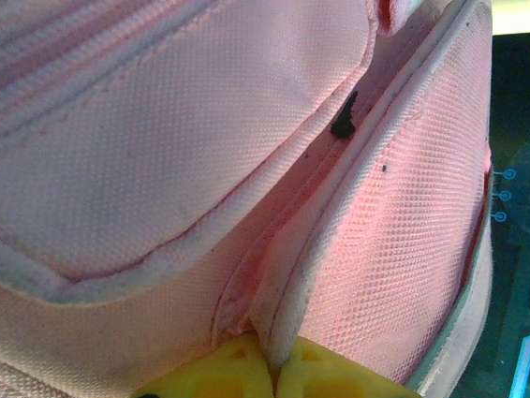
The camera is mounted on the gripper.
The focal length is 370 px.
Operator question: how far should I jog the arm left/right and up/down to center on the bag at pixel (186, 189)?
Just 1.7cm left and 4.7cm up.
